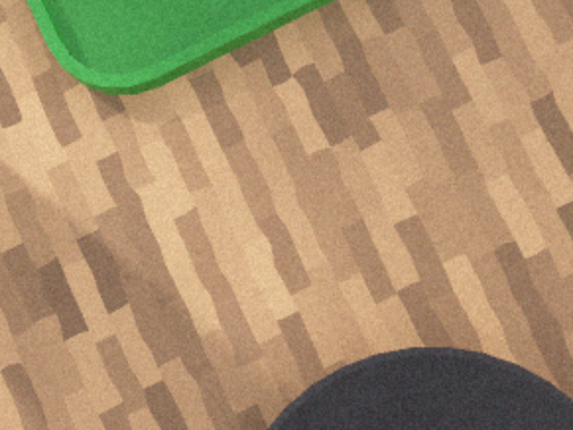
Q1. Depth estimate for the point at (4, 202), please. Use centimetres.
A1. The point at (4, 202) sits 58.3 cm from the camera.

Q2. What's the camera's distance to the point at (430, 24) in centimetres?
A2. Relative to the camera, the point at (430, 24) sits at a depth of 57.6 cm.

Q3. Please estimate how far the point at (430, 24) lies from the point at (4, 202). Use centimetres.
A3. The straight-line distance between the point at (430, 24) and the point at (4, 202) is 18.0 cm.

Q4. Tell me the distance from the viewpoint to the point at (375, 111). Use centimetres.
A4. The depth of the point at (375, 111) is 57.2 cm.

